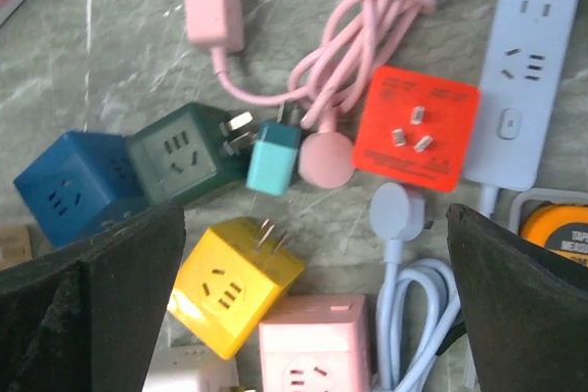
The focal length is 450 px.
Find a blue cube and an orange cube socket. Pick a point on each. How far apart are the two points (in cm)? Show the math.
Blue cube: pixel (78, 186), depth ≈ 28.5 cm
Orange cube socket: pixel (420, 105), depth ≈ 24.3 cm
Gap across the image ≈ 21.8 cm
Depth gap = 28.5 - 24.3 = 4.2 cm
Total distance = √(gap across the image² + depth gap²) = √(21.8² + 4.2²) = 22.2 cm
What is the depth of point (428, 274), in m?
0.285
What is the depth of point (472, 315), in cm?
12.0
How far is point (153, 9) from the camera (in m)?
0.343
